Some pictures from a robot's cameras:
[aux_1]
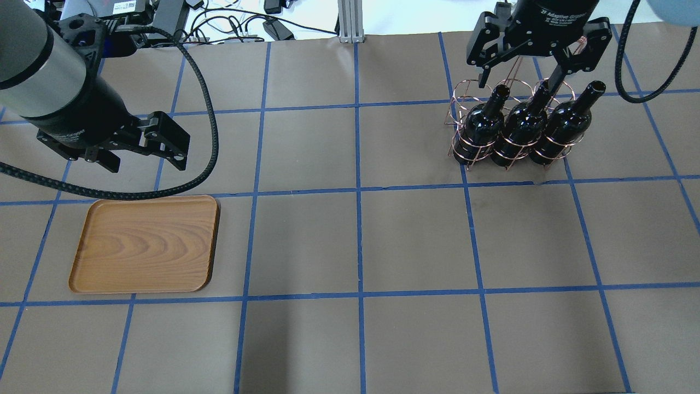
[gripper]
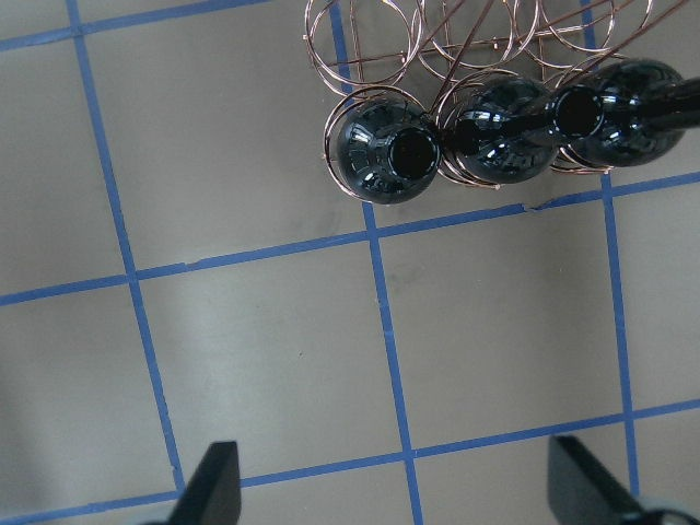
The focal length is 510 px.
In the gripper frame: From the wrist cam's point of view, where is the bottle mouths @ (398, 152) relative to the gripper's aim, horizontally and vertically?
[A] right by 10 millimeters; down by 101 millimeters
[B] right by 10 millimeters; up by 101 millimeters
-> [B]
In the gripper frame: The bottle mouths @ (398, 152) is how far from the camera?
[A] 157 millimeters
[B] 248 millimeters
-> [B]
